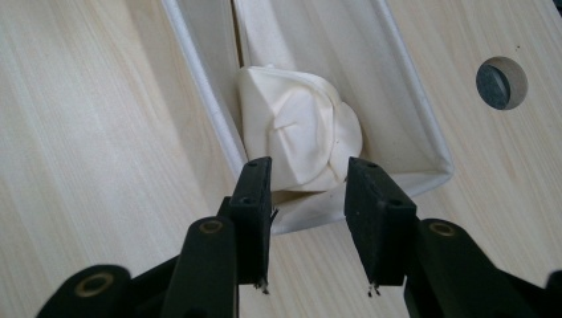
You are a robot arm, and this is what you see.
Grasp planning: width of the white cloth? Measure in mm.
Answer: 81 mm.
